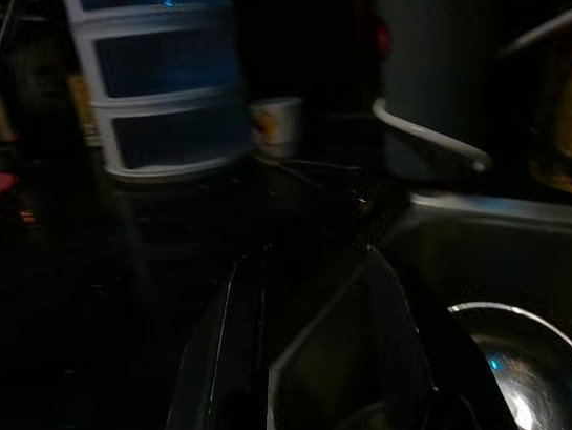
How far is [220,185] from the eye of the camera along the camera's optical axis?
537 millimetres

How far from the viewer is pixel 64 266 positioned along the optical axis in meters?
0.36

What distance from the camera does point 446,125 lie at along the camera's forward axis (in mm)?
437

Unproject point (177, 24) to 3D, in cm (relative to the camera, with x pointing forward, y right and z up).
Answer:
(50.5, -13.2, 23.2)

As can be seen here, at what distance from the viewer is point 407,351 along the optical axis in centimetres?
7.8

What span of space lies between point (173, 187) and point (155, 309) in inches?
11.00

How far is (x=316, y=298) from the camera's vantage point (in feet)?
1.05

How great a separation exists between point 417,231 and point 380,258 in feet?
1.18

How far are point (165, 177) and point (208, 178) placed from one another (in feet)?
0.19

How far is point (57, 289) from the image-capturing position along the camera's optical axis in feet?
1.08

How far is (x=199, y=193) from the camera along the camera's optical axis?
1.691ft

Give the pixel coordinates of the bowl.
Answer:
(531,368)

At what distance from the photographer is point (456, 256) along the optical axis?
0.44m

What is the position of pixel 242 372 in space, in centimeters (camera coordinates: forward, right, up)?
(6.9, -0.7, -2.5)

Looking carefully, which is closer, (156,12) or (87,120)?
(156,12)

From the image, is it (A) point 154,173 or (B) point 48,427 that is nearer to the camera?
(B) point 48,427

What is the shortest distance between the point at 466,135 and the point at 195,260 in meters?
0.30

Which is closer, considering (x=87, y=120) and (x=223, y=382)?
(x=223, y=382)
